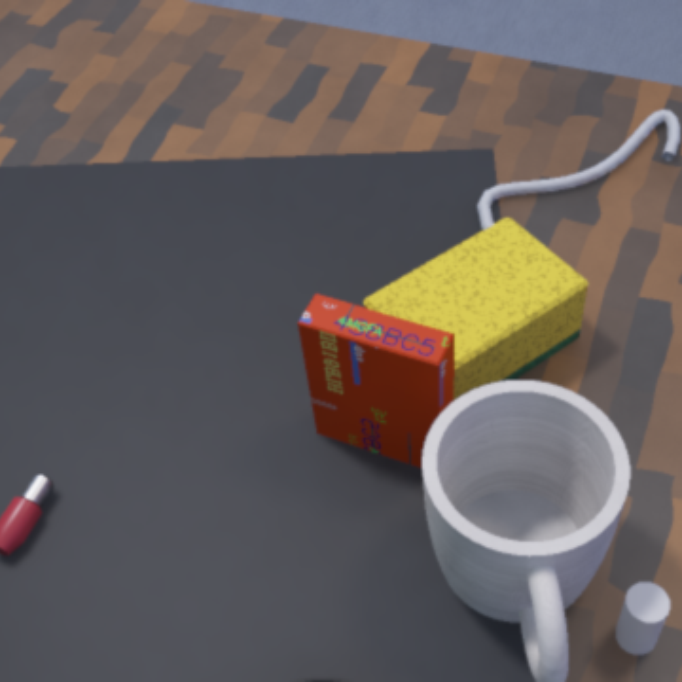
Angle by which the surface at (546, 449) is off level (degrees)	85
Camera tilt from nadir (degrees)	40
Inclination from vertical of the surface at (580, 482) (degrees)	6
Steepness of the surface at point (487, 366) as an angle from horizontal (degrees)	90
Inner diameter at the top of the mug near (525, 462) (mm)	63
